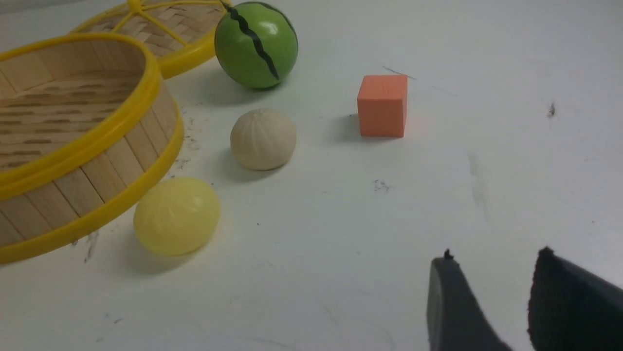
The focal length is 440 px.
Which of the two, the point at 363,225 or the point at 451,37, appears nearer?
the point at 363,225

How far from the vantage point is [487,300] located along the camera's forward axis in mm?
242

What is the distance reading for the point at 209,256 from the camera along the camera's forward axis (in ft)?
0.965

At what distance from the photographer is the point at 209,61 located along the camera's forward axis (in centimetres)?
49.2

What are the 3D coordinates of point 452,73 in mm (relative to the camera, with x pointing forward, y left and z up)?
(402, -120, 100)

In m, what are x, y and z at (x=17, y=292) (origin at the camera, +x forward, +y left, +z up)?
(0.298, 0.204, -0.073)

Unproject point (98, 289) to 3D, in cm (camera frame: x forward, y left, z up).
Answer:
(28.8, 14.5, -6.9)

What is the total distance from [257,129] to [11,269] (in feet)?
0.656

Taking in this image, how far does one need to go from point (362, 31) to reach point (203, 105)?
0.635ft

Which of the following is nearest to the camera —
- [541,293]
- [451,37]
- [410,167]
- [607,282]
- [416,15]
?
[541,293]

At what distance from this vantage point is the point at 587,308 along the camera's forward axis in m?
0.086

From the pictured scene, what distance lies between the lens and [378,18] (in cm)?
50.4

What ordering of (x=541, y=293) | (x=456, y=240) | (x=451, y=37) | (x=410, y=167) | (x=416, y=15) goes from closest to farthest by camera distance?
1. (x=541, y=293)
2. (x=456, y=240)
3. (x=410, y=167)
4. (x=451, y=37)
5. (x=416, y=15)

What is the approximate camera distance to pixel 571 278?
0.095 meters

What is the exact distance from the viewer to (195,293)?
0.274 metres

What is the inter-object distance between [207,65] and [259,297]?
30.9 centimetres

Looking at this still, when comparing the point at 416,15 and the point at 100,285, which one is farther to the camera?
the point at 416,15

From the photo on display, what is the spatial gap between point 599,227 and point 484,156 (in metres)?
0.087

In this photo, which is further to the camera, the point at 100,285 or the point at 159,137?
the point at 159,137

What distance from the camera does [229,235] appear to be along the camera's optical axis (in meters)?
0.304

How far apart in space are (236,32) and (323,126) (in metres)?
0.111

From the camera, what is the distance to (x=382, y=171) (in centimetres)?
32.6

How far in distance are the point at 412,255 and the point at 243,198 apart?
13.2 centimetres
